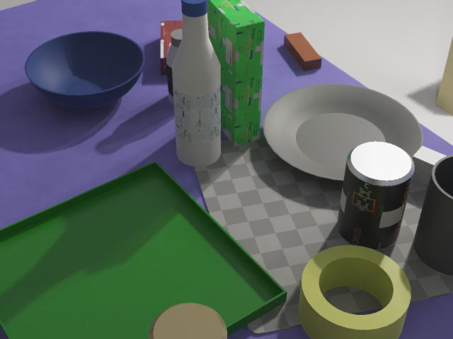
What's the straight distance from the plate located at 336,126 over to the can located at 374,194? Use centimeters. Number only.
25.1
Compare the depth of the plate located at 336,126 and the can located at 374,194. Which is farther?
plate
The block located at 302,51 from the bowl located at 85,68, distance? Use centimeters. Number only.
34.5
